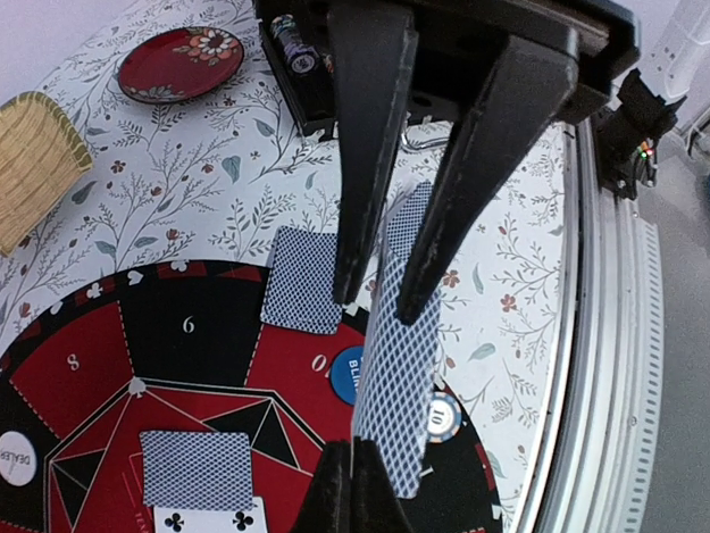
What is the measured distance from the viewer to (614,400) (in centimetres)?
32.3

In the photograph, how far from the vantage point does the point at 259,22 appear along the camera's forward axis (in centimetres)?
42.0

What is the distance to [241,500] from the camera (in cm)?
23.8

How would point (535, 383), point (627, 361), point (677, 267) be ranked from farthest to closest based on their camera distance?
point (677, 267)
point (627, 361)
point (535, 383)

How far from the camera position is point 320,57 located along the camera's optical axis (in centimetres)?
40.2

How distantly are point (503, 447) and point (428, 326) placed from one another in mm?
243

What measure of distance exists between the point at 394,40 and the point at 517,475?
337 millimetres

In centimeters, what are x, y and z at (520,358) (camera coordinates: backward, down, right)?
(-32.8, 8.5, 15.2)

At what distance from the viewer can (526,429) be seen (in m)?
0.301

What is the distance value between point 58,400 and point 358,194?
1.027 ft

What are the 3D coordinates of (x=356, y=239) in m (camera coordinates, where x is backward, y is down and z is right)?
(-0.098, -0.007, 0.000)

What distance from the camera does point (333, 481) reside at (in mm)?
72

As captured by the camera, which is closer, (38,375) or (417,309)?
(417,309)

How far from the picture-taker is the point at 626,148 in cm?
44.1

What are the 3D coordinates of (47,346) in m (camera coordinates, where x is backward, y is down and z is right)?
(-0.256, 0.070, -0.265)

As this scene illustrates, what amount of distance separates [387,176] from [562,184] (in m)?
0.426

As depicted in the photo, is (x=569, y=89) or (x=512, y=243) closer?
(x=569, y=89)

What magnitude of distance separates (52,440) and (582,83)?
0.398m

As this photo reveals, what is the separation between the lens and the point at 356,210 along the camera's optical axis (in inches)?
3.76

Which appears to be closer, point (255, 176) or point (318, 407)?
point (318, 407)

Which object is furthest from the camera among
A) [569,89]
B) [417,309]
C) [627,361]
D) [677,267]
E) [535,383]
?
[677,267]

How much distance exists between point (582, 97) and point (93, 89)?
51.4 centimetres

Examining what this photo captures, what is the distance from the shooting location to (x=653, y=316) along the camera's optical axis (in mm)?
373
